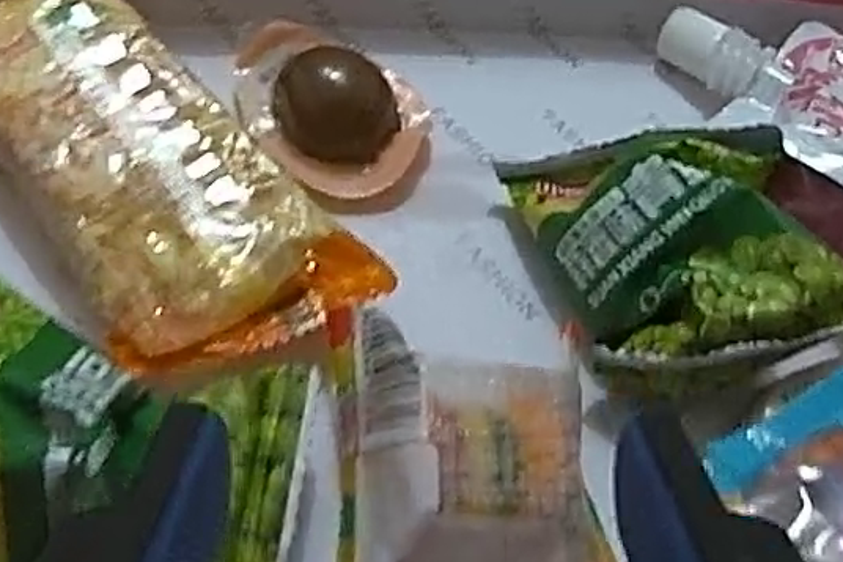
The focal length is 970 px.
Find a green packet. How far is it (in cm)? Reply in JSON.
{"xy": [686, 274], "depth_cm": 16.6}
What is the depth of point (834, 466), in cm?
13.5
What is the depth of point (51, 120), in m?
0.171
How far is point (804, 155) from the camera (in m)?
0.188
